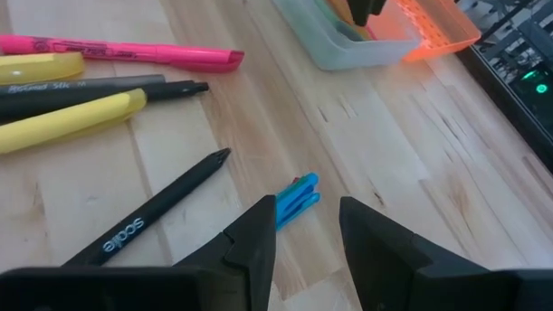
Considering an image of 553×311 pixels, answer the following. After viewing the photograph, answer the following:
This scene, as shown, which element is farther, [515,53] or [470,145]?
[515,53]

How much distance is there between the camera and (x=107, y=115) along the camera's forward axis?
150mm

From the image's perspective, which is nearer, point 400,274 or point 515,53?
point 400,274

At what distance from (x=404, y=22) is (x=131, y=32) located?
0.290m

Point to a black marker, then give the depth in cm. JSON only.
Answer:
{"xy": [154, 213], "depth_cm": 14.0}

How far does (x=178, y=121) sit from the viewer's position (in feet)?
0.586

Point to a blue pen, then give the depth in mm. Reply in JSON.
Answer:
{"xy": [294, 199], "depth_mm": 173}

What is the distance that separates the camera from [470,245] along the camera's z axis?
23.1 centimetres

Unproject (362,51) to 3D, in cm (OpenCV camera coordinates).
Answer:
(7.6, -9.2, 25.9)

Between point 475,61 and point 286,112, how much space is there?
1.140 feet

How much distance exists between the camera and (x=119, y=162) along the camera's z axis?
152 millimetres

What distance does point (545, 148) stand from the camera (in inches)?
14.41

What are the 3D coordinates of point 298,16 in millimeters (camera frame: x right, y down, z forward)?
(20, -126, 267)

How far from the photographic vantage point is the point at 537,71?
2239 millimetres

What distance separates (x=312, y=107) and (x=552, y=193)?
321 millimetres

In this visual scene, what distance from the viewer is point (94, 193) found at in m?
0.140

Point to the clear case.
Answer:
(339, 42)

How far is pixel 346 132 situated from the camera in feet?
0.778

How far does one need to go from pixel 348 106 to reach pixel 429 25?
0.257 metres

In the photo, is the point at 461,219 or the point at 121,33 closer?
the point at 121,33
